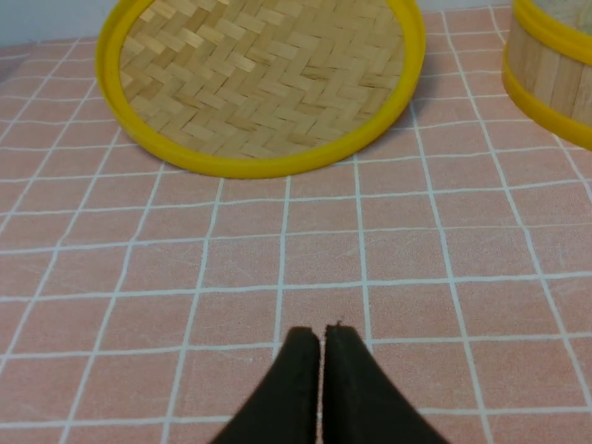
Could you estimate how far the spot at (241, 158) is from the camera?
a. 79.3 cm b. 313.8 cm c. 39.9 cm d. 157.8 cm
c
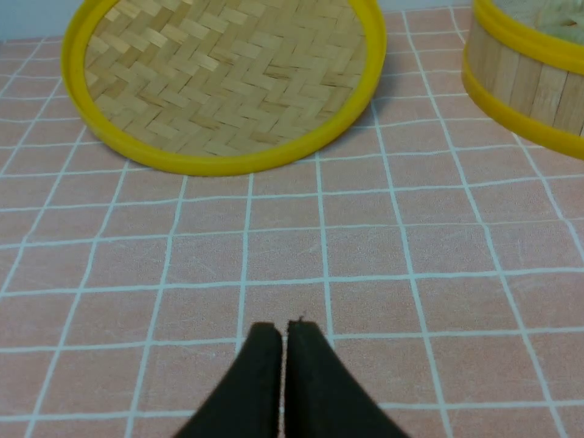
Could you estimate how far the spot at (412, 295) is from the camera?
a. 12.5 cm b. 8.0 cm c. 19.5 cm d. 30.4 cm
d
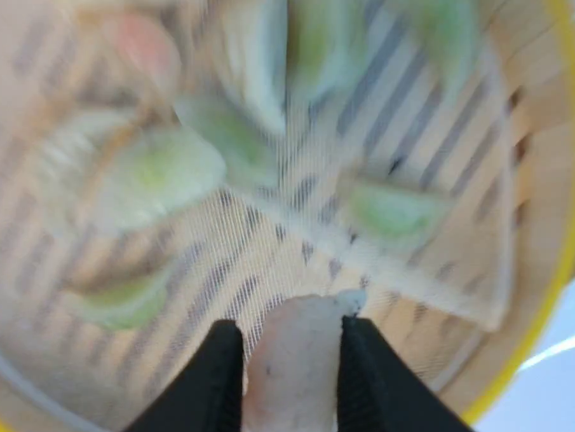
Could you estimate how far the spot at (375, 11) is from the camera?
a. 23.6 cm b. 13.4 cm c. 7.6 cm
a
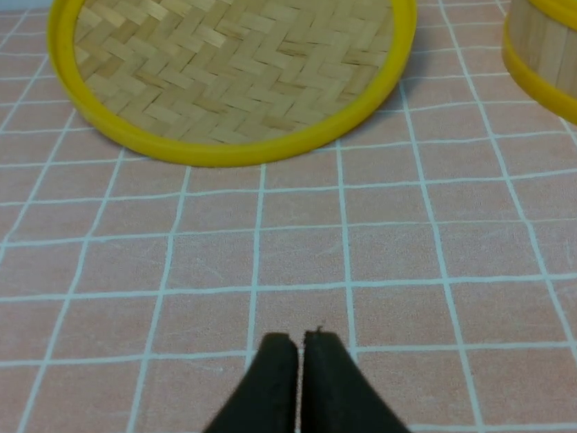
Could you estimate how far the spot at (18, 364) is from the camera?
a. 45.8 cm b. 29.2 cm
b
